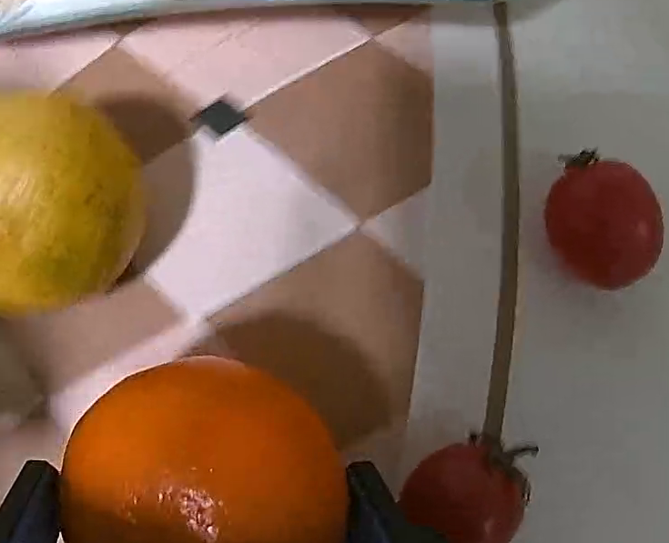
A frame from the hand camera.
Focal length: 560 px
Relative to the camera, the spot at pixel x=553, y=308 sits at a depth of 138 mm.
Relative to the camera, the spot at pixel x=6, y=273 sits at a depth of 110 mm.
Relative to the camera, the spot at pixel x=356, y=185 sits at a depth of 149 mm.
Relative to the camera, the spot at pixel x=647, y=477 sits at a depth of 127 mm.
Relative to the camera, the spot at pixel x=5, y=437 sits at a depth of 141 mm.
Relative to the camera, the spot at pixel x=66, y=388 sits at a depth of 143 mm.
